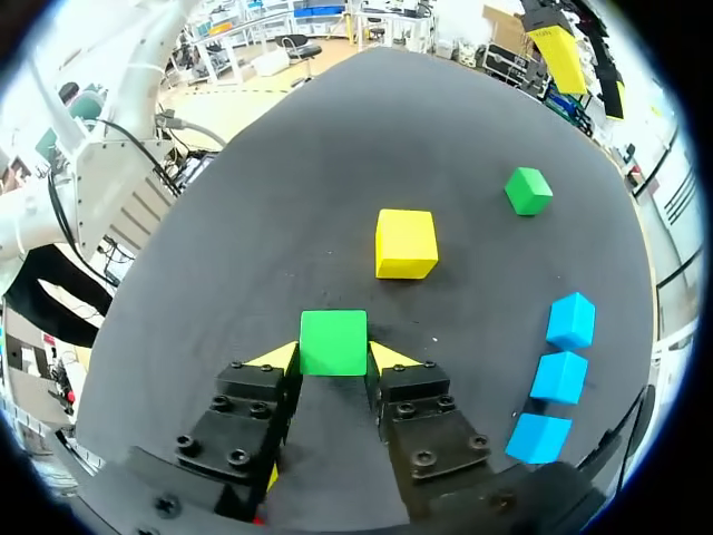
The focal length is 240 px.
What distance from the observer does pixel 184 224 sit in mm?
167

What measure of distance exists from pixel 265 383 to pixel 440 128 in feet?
0.844

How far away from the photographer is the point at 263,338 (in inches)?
5.00

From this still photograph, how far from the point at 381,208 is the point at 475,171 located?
0.102 meters

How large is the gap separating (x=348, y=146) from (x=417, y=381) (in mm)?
189

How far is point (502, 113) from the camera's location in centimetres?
22.8

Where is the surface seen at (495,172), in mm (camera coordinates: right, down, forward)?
(144, -82, 175)

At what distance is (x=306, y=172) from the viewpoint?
0.179m

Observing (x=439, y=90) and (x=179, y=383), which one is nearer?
(x=179, y=383)

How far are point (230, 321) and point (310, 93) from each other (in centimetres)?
28.0

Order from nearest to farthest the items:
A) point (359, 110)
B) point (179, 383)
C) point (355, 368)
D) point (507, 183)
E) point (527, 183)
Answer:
point (355, 368) → point (179, 383) → point (527, 183) → point (507, 183) → point (359, 110)

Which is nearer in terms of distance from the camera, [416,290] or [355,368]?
[355,368]

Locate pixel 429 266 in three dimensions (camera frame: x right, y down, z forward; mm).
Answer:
(47, 4, 121)

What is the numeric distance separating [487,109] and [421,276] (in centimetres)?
28.2

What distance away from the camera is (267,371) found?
7.0 centimetres

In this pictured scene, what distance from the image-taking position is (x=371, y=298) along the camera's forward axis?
0.134 metres

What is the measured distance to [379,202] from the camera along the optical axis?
0.163 metres

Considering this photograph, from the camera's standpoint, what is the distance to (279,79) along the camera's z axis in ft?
6.413

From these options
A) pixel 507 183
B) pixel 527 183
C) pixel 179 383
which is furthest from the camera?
pixel 507 183

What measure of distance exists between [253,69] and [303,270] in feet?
10.665

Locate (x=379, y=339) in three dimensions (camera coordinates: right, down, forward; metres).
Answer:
(0.021, 0.044, 0.124)

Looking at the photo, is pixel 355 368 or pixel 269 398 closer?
pixel 269 398

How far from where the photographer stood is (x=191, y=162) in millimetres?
871
